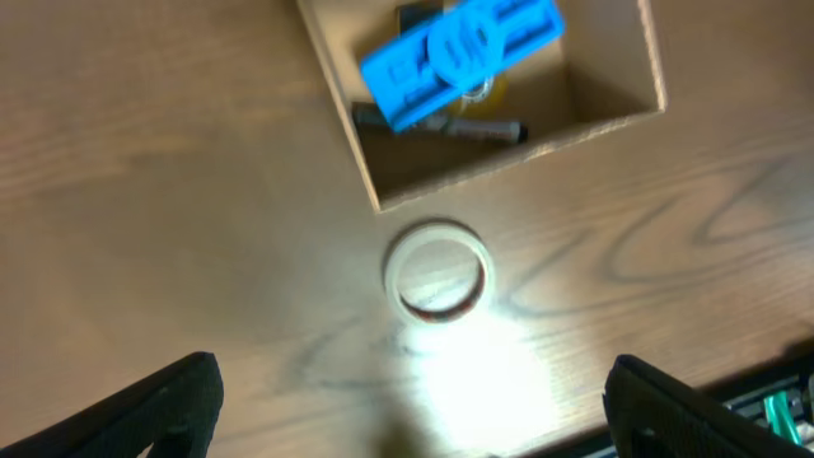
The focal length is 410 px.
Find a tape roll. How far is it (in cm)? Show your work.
Pixel: (430, 233)
Edges: (384, 274), (494, 274)
Size in the image = 494 - 384 = 110 px
True size ≈ 9.6 cm
Depth = focal length · true size / size in the image = 410 · 9.6 / 110 = 35.8 cm
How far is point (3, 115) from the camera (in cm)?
30.3
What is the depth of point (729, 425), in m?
0.063
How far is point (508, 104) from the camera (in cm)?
34.0
